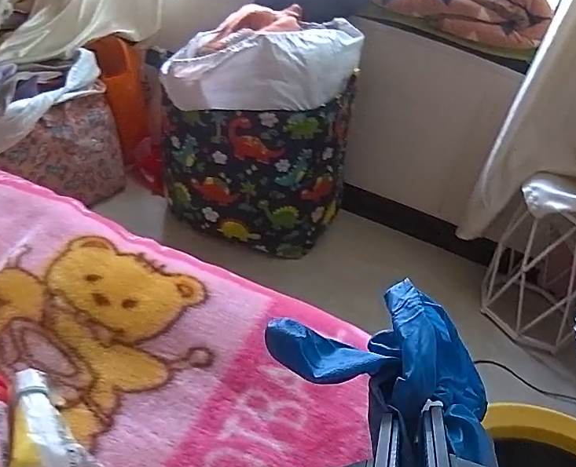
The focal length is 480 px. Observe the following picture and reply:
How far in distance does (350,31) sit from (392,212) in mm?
615

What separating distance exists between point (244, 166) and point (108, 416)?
93.7 cm

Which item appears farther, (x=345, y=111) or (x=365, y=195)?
(x=365, y=195)

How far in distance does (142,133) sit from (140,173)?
15.7cm

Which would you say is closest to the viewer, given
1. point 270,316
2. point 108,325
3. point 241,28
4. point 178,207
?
point 108,325

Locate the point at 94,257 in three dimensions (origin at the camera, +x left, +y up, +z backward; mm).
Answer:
(176, -15, -414)

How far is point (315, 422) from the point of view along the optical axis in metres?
0.318

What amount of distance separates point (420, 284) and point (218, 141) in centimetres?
69.4

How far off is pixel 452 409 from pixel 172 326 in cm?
29.1

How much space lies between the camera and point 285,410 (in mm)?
323

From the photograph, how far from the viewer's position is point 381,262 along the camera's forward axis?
1.419 meters

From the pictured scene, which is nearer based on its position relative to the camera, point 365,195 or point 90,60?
point 90,60

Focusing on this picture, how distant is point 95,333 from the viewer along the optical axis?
0.354 m

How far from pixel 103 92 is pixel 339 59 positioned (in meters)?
0.734

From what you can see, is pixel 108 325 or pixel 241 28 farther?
pixel 241 28

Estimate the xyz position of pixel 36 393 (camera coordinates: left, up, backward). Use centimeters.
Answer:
(16.2, -8.9, -26.1)

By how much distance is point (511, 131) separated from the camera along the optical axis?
44.89 inches

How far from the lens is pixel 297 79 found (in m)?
1.087

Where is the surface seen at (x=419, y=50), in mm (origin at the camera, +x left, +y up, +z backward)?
(-354, 549, -1320)

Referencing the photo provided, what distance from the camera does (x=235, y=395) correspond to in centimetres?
33.0

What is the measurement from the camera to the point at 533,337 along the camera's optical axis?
3.949ft

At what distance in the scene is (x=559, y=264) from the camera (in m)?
1.221

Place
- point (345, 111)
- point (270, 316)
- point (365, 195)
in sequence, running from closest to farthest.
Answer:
1. point (270, 316)
2. point (345, 111)
3. point (365, 195)
